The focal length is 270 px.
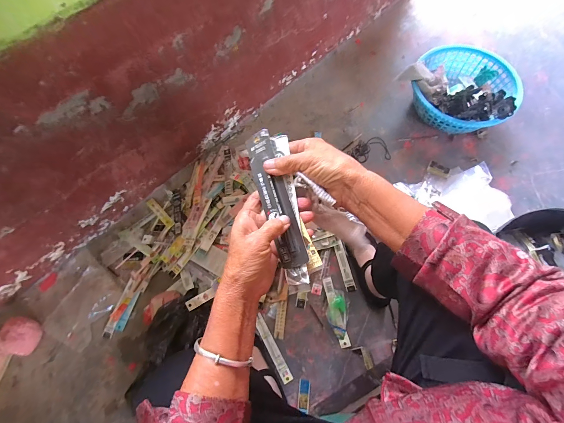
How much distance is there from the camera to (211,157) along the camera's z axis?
3.099 feet

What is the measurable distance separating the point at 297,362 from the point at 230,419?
0.478 metres

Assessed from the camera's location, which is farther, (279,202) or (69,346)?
(69,346)

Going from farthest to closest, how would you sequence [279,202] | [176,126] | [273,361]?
1. [176,126]
2. [273,361]
3. [279,202]

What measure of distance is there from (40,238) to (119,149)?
1.030ft

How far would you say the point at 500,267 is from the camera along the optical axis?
0.252 meters

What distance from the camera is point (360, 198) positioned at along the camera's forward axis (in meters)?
0.295

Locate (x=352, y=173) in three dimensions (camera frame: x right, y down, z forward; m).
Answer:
(0.074, -0.040, 0.284)

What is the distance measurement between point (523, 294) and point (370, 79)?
0.959 m

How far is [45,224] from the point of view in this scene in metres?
0.679

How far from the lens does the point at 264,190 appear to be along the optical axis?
0.327 meters

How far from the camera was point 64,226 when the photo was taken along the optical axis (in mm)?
727

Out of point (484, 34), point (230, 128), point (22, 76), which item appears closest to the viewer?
point (22, 76)

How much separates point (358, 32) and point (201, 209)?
0.936 meters

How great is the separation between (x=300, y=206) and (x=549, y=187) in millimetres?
929

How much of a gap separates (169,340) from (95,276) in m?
0.337

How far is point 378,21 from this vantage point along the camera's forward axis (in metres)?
1.084

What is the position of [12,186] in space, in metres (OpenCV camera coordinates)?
(-0.567, -0.053, 0.566)

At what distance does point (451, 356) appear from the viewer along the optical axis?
0.324m

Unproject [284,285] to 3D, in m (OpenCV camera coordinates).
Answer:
(0.006, 0.202, 0.732)

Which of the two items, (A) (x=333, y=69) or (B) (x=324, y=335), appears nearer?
(B) (x=324, y=335)

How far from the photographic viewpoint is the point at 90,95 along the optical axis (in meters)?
0.548

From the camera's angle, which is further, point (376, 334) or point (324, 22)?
point (324, 22)
